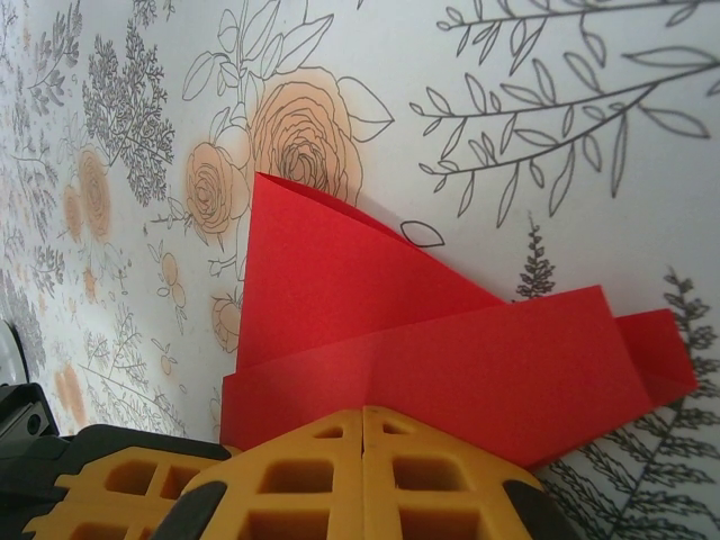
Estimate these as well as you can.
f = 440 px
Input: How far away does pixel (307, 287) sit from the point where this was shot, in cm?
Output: 9.5 cm.
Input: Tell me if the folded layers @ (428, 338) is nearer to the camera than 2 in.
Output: no
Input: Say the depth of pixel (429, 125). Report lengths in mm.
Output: It's 73 mm away.
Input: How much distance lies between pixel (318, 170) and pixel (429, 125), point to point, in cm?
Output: 2.9 cm
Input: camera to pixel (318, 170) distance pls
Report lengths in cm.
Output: 9.3 cm from the camera.
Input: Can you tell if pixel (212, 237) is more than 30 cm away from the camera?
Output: no
